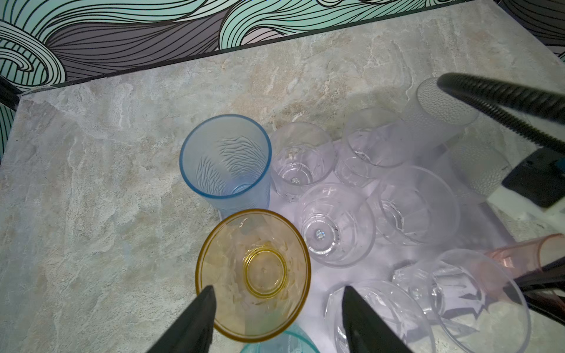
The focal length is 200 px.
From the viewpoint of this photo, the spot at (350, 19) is 51 centimetres away.
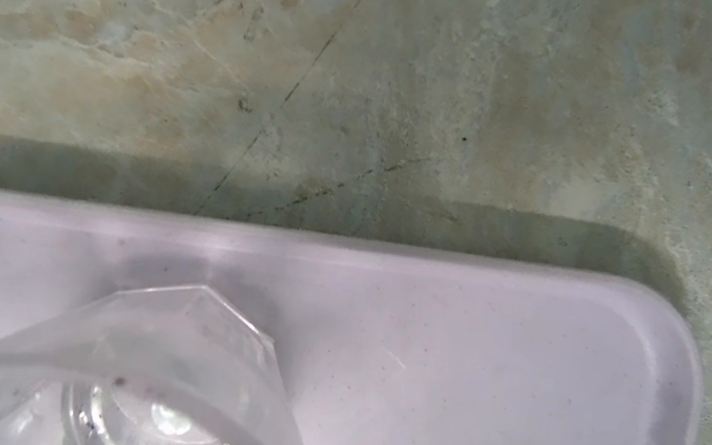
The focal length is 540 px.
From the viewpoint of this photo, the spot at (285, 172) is 16 centimetres away.
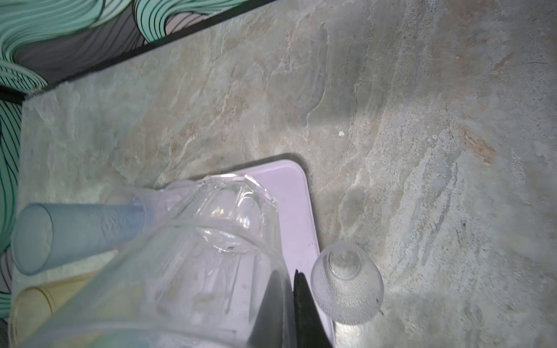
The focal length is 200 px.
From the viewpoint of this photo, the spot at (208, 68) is 38 centimetres away.
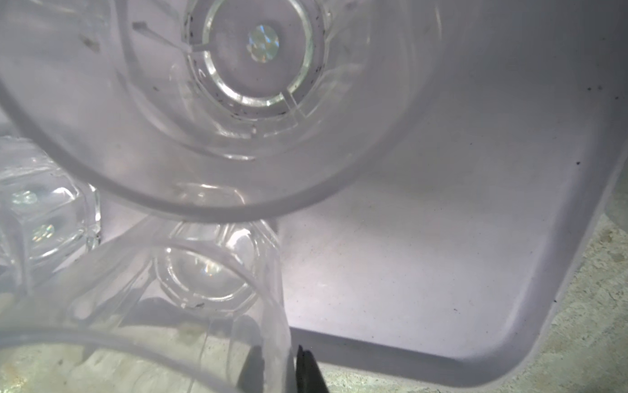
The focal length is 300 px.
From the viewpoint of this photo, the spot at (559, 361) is 19 centimetres away.
